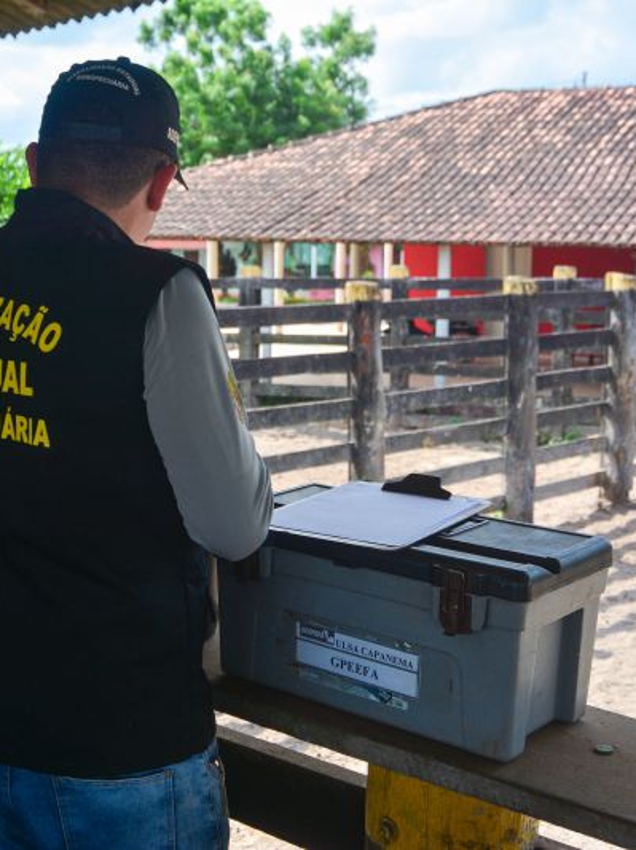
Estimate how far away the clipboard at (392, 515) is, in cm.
186.4
